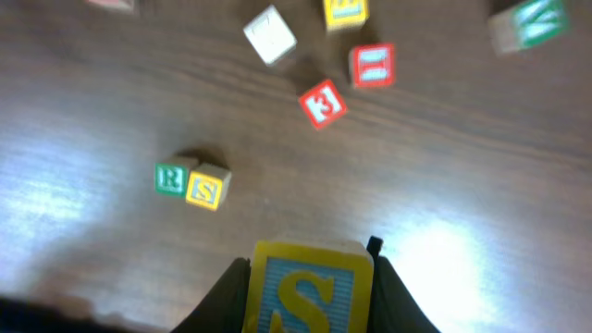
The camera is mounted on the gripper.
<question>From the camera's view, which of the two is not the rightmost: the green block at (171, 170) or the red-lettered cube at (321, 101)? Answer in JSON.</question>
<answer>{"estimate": "the green block"}</answer>
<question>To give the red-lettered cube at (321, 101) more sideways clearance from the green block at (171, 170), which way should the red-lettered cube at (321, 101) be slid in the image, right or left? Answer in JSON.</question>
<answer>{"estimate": "right"}</answer>
